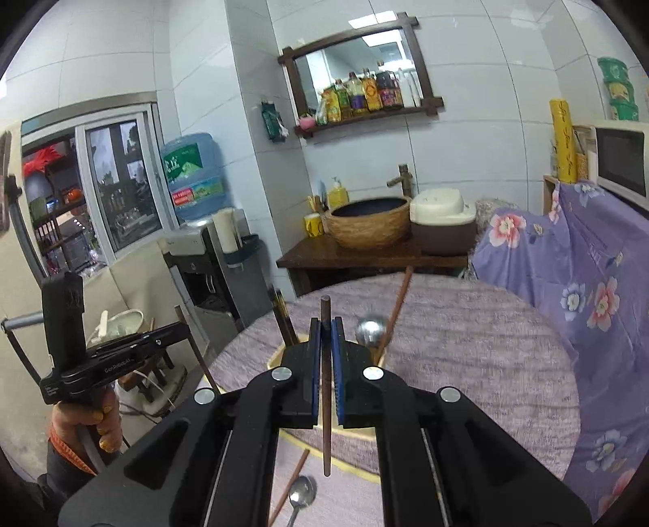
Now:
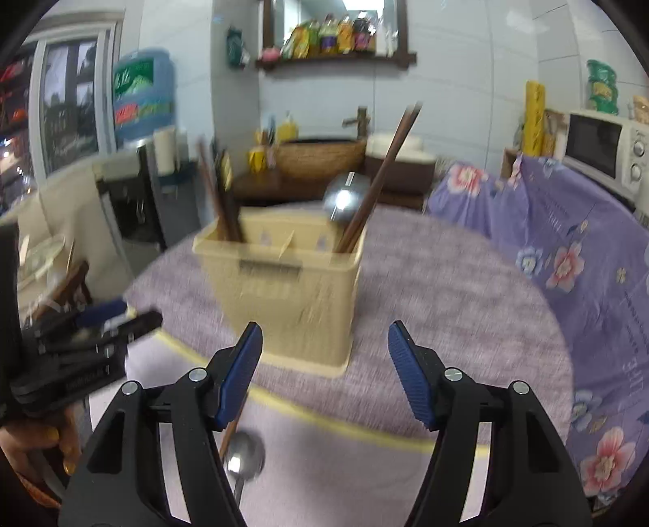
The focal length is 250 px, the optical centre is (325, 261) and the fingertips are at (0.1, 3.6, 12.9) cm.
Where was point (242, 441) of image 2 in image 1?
[302, 482]
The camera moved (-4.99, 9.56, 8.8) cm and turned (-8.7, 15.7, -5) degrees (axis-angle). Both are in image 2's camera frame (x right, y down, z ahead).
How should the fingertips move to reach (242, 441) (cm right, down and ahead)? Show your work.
Same point in image 1: (302, 482)
Lens distortion: too large to triangulate
Estimated depth ≈ 16.9 cm
Right of the camera ≈ -7.3 cm
Down from the camera ≈ 15.9 cm
From the fingertips = (right, down, depth) - fingertips = (-7.3, 15.9, 16.9) - (0.1, 3.6, 12.9) = (-7.4, 12.3, 4.0) cm
Is that point where the fingertips would close? no
